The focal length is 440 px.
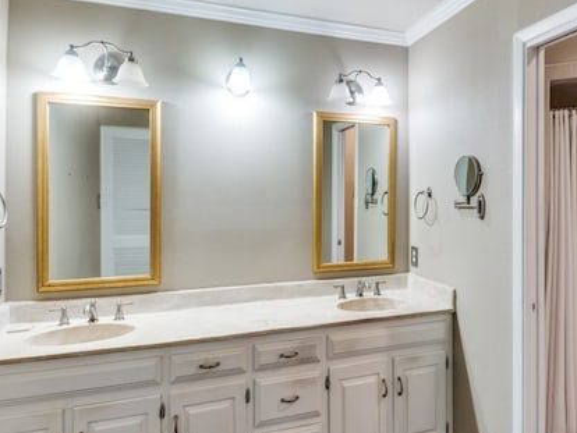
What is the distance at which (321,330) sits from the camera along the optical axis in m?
2.14

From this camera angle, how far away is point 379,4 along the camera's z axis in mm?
2377

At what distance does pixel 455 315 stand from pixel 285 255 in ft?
3.44

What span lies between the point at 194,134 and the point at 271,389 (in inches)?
55.8

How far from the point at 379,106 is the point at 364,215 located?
71 cm

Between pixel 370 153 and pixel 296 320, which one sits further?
pixel 370 153

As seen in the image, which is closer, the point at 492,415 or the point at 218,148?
the point at 492,415

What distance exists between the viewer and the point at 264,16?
8.33 feet

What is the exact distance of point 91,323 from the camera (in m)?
2.29

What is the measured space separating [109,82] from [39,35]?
1.23ft

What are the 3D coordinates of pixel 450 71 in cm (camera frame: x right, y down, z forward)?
(91, -81, 234)

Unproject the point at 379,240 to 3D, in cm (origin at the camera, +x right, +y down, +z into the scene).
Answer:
(61, 16, 280)

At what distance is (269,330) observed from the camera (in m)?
2.06

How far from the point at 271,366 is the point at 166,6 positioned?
6.43 ft

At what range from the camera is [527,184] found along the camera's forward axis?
5.84ft

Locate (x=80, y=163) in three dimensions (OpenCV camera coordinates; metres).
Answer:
(-1.05, -0.27, 2.40)

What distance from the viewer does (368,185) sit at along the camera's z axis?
9.10ft

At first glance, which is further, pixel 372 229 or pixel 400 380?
pixel 372 229

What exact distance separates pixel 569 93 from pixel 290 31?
189 cm

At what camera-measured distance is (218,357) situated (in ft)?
6.64

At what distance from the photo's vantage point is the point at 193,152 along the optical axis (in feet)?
8.26
